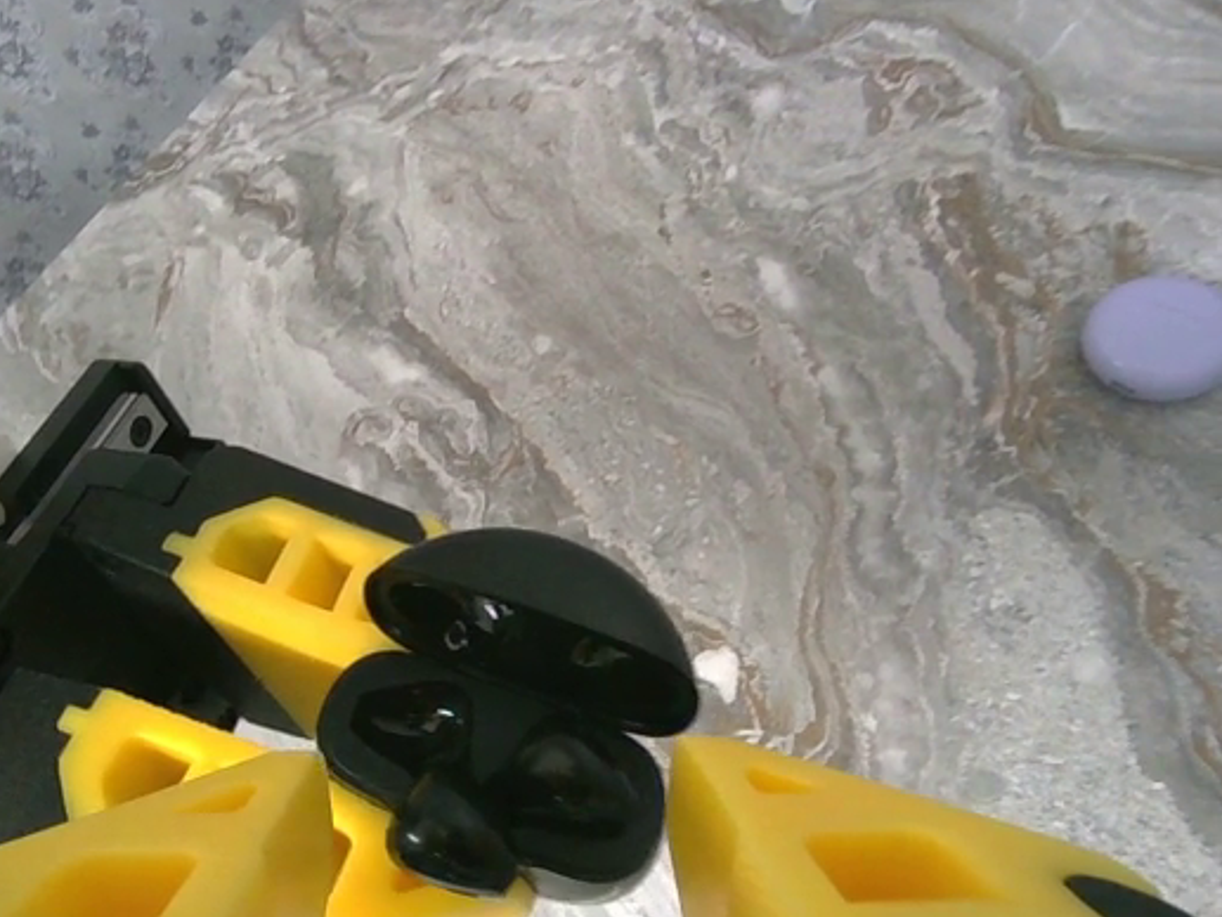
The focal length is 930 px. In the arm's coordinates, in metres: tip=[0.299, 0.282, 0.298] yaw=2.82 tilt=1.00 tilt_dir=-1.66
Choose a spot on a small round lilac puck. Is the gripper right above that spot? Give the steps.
Small round lilac puck: at (1161, 334)
Going straight down, the gripper lands at: (567, 814)
Gap right in the image ~ 0.171 m
Gap up in the image ~ 0.179 m
Image right, in the arm's axes = (cos(yaw), sin(yaw)) = (cos(2.82), sin(2.82)) = (-0.949, 0.316)
Image up, in the arm's axes = (-sin(yaw), cos(yaw)) = (-0.316, -0.949)
Move = gap right * image right + gap up * image up = 0.171 * (-0.949, 0.316) + 0.179 * (-0.316, -0.949) = (-0.219, -0.116) m
Goal = tip + move = (0.299, 0.282) + (-0.219, -0.116) = (0.080, 0.166) m
Distance to move = sqrt((-0.219)**2 + (-0.116)**2) = 0.248 m
Lined up (within 0.02 m)? 0.248 >= 0.02, so no
